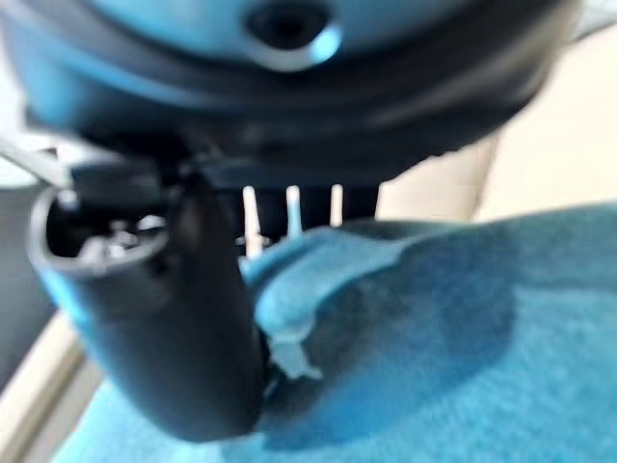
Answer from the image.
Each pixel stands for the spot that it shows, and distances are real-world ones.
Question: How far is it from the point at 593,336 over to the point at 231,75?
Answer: Roughly 9.6 centimeters

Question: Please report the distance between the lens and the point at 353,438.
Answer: Roughly 7.2 centimeters

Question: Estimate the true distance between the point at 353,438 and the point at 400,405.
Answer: Roughly 1.4 centimeters

